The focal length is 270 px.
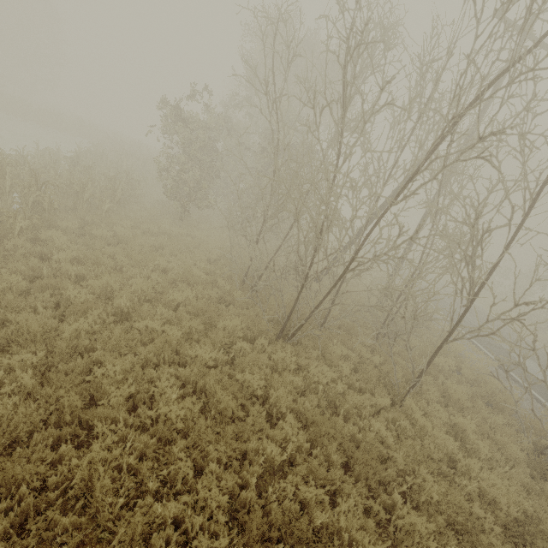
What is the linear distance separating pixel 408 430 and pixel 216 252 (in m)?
9.31

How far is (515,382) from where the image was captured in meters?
11.3

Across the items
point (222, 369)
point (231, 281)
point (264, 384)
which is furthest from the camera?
point (231, 281)

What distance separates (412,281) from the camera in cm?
630

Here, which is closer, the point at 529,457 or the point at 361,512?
the point at 361,512

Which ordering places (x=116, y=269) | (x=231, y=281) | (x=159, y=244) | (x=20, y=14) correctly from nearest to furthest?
(x=116, y=269) < (x=231, y=281) < (x=159, y=244) < (x=20, y=14)

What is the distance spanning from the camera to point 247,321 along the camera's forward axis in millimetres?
7926

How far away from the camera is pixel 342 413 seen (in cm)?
616

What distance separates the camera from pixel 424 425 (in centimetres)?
663

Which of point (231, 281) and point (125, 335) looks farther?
point (231, 281)

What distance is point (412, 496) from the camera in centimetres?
495

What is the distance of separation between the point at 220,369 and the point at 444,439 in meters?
5.60

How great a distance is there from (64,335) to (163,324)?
2.38m

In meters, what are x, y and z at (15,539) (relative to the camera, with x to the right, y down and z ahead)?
(-2.73, 2.80, 2.90)

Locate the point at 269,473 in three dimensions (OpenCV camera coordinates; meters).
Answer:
(-0.08, 3.48, 4.77)

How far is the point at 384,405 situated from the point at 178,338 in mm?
5365

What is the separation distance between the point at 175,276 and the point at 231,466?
6.14m

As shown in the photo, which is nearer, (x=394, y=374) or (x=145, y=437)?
(x=145, y=437)

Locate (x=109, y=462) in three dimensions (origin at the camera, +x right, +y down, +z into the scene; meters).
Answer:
(-2.39, 2.73, 3.97)

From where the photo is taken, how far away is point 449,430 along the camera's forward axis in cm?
701

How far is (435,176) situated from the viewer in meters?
5.22

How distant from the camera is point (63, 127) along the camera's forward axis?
2875 cm

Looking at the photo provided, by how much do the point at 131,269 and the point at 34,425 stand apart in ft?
16.6
